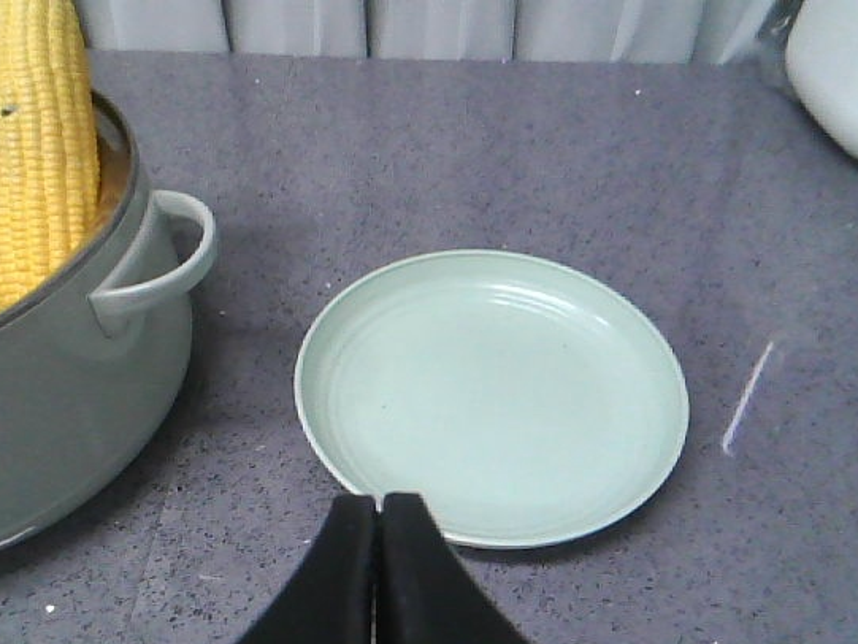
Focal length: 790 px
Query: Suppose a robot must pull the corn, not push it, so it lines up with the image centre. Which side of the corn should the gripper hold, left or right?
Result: Right
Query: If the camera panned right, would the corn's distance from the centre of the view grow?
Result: Yes
